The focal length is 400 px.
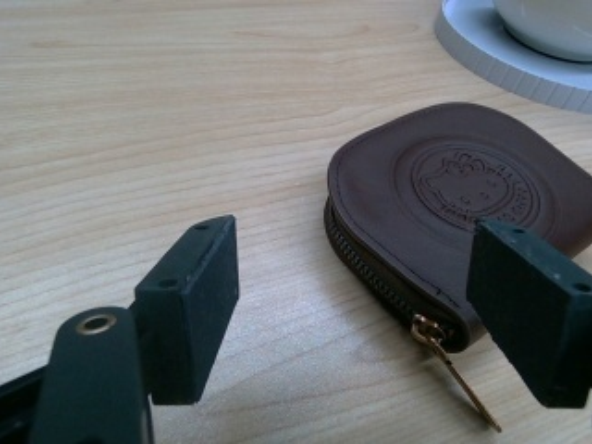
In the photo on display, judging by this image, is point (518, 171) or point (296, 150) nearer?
point (518, 171)

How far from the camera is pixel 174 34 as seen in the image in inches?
10.18

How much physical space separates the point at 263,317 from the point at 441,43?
0.822 ft

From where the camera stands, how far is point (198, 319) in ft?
0.249

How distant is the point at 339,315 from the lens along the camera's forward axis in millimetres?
141

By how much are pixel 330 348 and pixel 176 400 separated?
6.8 cm

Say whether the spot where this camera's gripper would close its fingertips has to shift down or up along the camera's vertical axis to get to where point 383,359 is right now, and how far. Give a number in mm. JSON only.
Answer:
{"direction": "down", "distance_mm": 38}

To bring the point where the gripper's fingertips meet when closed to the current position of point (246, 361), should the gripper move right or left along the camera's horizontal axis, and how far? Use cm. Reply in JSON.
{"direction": "left", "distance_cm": 3.1}

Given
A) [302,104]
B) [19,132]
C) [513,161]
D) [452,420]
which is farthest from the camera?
[302,104]

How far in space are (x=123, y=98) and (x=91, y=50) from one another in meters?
0.054

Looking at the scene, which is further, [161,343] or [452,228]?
[452,228]

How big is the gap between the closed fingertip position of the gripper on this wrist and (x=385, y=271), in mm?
25

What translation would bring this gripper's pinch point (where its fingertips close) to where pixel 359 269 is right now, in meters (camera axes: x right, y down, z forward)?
(0.007, 0.009, 0.029)

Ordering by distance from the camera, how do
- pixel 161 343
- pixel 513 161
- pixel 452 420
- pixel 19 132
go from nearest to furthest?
1. pixel 161 343
2. pixel 452 420
3. pixel 513 161
4. pixel 19 132

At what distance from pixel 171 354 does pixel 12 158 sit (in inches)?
6.01

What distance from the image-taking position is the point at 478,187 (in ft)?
0.494

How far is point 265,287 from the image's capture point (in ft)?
0.478

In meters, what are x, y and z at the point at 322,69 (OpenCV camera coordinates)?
(0.017, -0.095, 0.249)

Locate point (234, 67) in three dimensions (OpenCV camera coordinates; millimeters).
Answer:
(-36, -92, 240)

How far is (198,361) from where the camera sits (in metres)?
0.076

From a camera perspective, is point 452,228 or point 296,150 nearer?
point 452,228

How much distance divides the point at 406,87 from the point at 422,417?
0.624ft

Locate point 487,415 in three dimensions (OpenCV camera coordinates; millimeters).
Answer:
(58, 58, 117)

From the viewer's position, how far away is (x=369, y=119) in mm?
219

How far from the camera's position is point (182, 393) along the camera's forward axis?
74mm

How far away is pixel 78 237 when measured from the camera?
6.03 inches

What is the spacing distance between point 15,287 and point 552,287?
156mm
